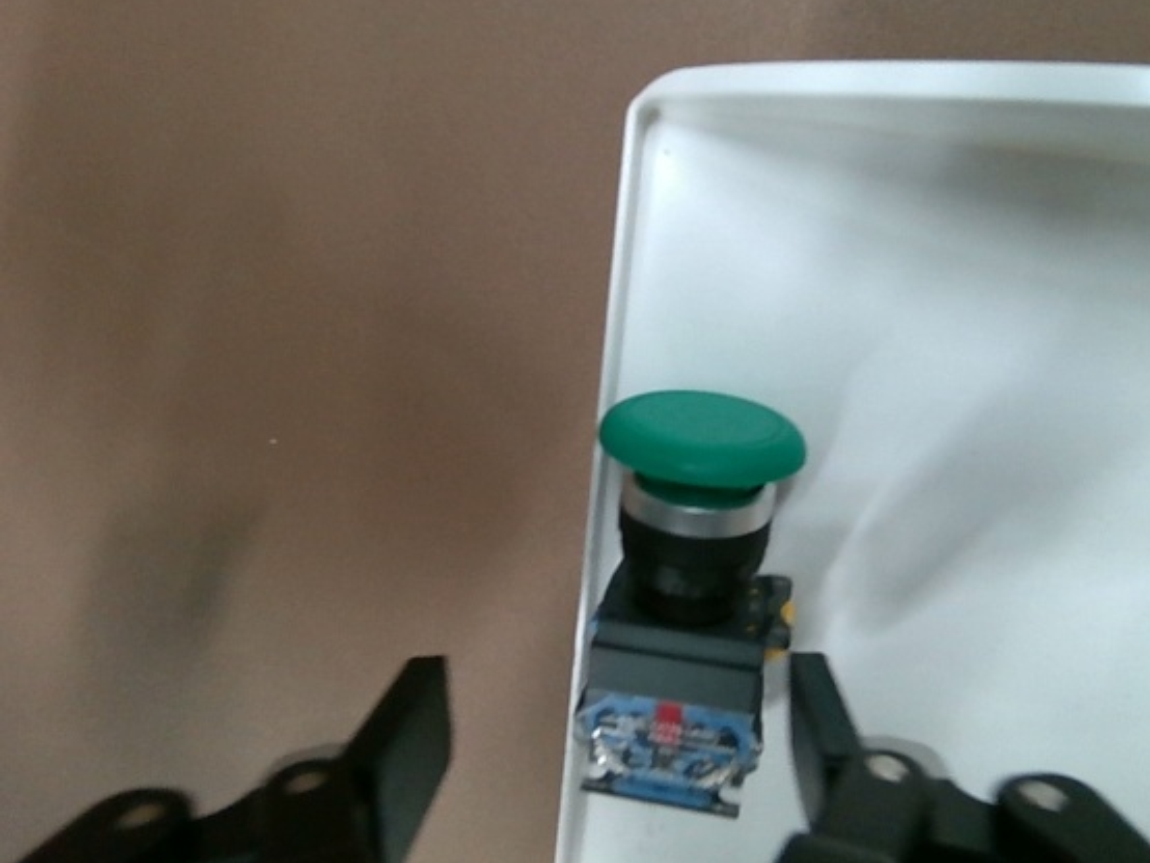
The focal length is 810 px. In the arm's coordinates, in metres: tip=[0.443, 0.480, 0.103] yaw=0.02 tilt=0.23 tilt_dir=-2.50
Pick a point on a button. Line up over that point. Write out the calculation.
Button: at (696, 592)
Going straight down, the gripper lands at: (616, 685)
Gap right in the picture ≈ 0.017 m
Gap up in the picture ≈ 0.024 m
Picture right, in the arm's axes = (cos(yaw), sin(yaw)) = (cos(0.02), sin(0.02)) = (1.000, 0.020)
Picture up, in the arm's axes = (-sin(yaw), cos(yaw)) = (-0.020, 1.000)
Move = gap right · picture right + gap up · picture up = 0.017 · (1.000, 0.020) + 0.024 · (-0.020, 1.000) = (0.017, 0.024) m
New position = tip + move = (0.443, 0.480) + (0.017, 0.024) = (0.460, 0.504) m
Distance to move = √(0.017² + 0.024²) = 0.029 m
Lined up before the move (within 0.02 m)? 0.029 ≥ 0.02, so no
